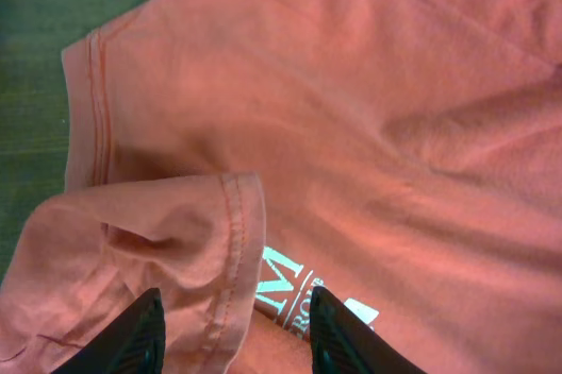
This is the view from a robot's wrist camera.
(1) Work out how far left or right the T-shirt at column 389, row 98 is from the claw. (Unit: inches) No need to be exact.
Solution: 3 inches right
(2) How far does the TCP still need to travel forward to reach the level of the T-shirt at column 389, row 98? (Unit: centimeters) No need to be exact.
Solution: 10 centimeters
